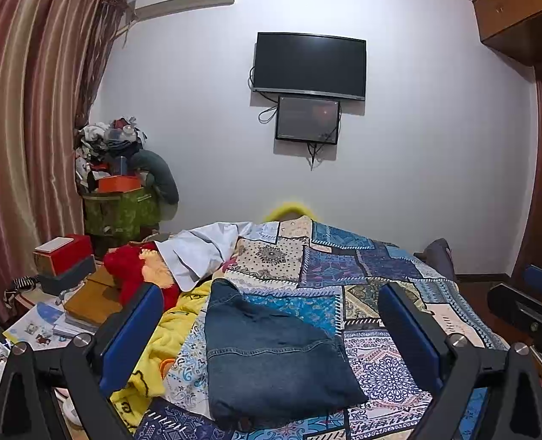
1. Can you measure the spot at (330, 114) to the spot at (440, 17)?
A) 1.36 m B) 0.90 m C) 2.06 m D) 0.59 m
A
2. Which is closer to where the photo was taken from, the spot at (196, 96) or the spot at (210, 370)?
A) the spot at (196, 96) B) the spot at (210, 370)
B
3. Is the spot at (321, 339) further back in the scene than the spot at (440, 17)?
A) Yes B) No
B
